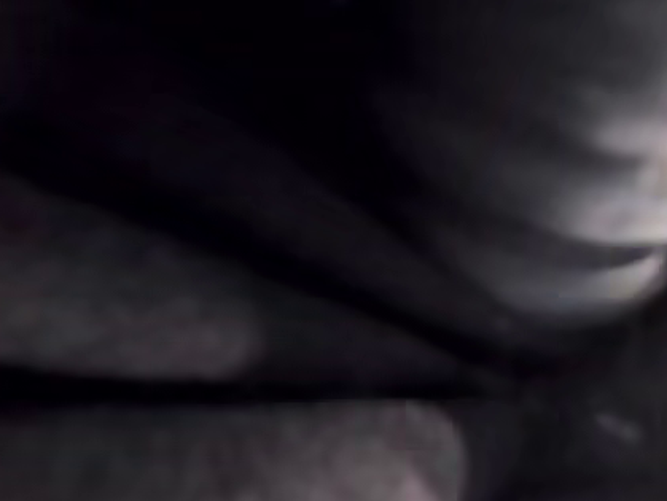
- depth from camera for pixel [429, 59]
Give it in meters.
- Pixel [429, 59] sits 0.054 meters from the camera.
- What's the distance from my viewpoint to pixel [365, 255], in meters?
- The distance between the lens and pixel [365, 255] is 0.064 meters.
- Give me the depth of pixel [142, 325]. Give it in meters.
- The estimated depth of pixel [142, 325] from the camera is 0.055 meters.
- Camera-to-pixel [134, 466] range, in meters?
- Seen from the camera, pixel [134, 466] lies at a depth of 0.049 meters.
- How far back from the lens is pixel [387, 104], in meters?
- The distance from the camera to pixel [387, 104] is 0.059 meters.
- Pixel [93, 482] — depth, in meters?
- The depth of pixel [93, 482] is 0.048 meters.
- I want to know how far pixel [592, 112] is from the camera. Give it in meters.
- The z-distance from the camera to pixel [592, 112] is 0.049 meters.
